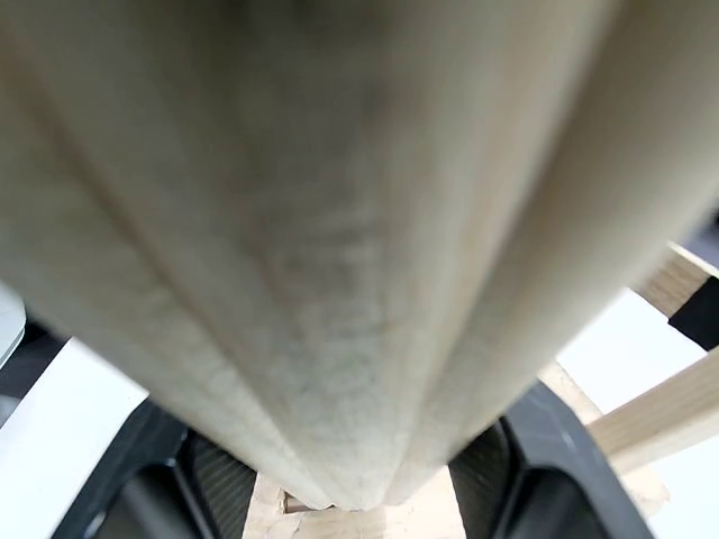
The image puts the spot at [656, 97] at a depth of 3.3 cm.
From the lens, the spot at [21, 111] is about 3.4 cm away.
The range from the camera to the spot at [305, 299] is 4.3 cm.
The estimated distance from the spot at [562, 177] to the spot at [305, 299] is 3.2 cm.
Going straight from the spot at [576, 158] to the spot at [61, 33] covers 5.2 cm.
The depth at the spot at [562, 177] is 3.7 cm.
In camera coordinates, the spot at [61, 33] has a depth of 3.1 cm.
